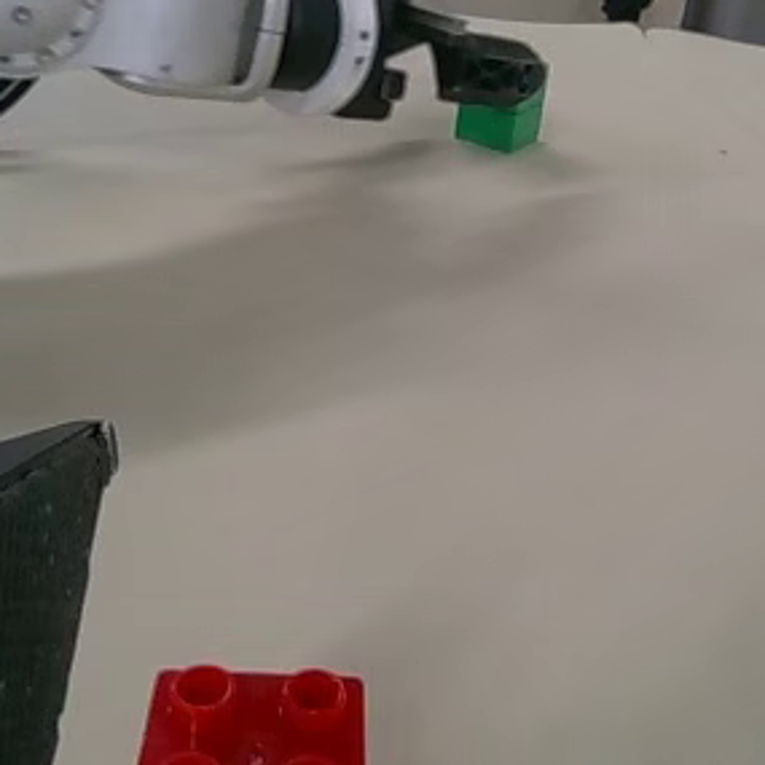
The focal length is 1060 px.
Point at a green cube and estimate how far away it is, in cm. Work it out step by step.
Location: (497, 130)
Endpoints: (457, 135), (541, 118)
Apparent size = sqrt((541 - 457)**2 + (135 - 118)**2) = 86 px
True size ~ 4.2 cm
Depth = focal length * true size / apparent size = 1060 * 4.2 / 86 = 51.8 cm
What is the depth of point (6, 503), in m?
0.078
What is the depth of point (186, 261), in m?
0.364
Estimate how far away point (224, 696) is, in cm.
15.2
